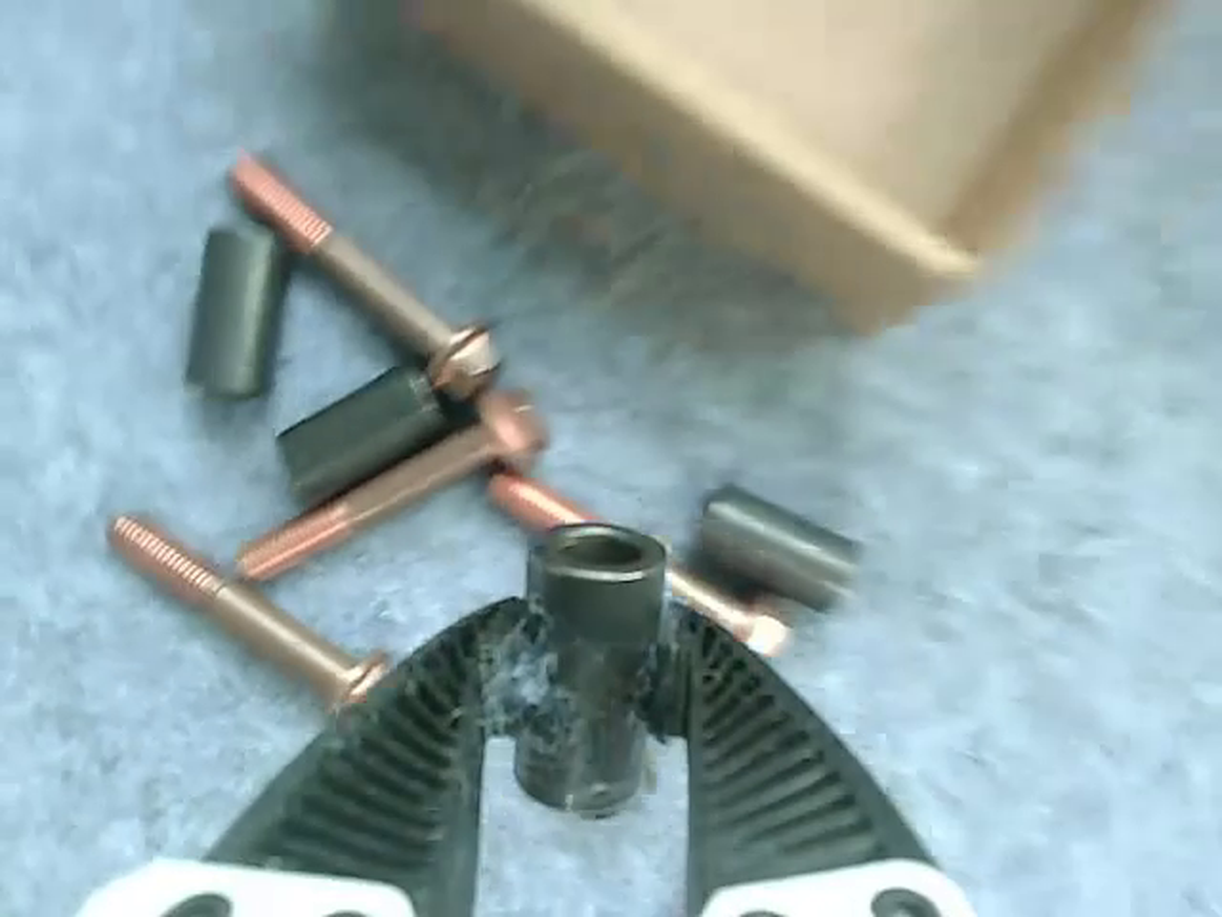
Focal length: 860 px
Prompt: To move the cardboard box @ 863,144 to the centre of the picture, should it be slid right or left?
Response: Left

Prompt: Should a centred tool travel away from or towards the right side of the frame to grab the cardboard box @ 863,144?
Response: Towards

